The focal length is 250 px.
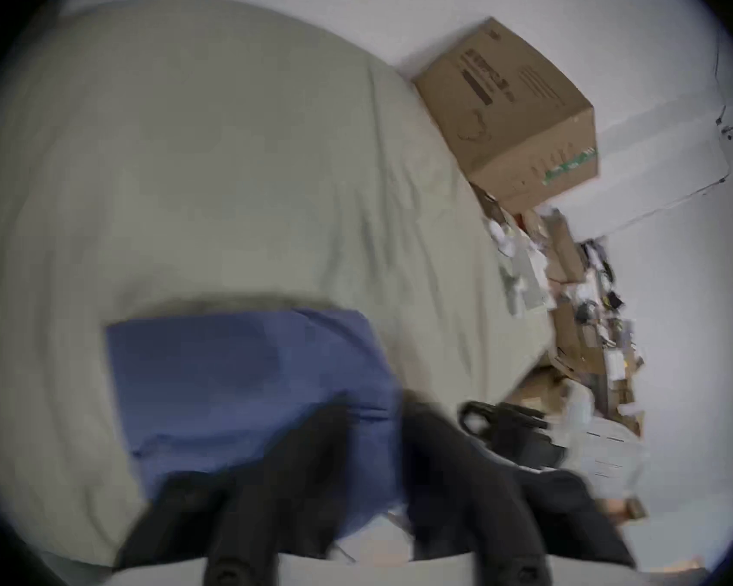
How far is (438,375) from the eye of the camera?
0.317 metres

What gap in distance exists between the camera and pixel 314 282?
246 mm

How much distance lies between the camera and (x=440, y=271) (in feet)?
1.304

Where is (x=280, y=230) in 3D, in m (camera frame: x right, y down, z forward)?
(-0.089, -0.064, 0.237)

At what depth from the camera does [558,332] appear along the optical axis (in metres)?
1.208

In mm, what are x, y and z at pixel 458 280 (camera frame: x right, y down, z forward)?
(168, -23, 429)

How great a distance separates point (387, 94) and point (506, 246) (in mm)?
570

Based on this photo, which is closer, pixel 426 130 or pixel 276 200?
pixel 276 200

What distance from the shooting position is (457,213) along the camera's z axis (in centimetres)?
52.6

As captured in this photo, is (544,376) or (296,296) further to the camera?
(544,376)

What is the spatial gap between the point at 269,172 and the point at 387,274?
0.191 m

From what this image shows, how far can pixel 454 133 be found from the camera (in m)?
0.702

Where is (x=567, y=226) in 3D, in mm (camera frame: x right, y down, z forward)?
(1411, -474, 1305)

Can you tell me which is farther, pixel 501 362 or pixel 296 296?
pixel 501 362

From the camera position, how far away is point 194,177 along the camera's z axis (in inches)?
7.46

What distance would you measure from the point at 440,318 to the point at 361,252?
0.522ft

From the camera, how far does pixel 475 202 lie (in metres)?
0.655

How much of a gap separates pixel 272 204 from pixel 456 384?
34.4 cm

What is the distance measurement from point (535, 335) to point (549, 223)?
3.854 ft

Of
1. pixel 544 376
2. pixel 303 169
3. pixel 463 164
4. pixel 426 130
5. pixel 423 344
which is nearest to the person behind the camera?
pixel 303 169

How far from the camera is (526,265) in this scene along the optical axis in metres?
0.699

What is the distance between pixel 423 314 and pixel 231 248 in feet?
0.829

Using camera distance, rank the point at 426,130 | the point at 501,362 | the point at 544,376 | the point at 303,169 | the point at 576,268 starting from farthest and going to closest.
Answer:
1. the point at 576,268
2. the point at 544,376
3. the point at 426,130
4. the point at 501,362
5. the point at 303,169
